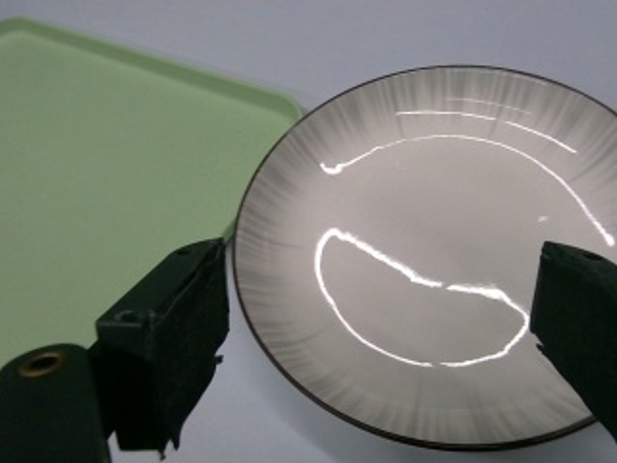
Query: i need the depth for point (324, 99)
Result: About 0.270 m
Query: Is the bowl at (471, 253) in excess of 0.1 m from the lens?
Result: Yes
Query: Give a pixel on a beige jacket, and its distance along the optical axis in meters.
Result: No beige jacket in this image
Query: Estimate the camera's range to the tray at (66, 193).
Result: About 0.279 m
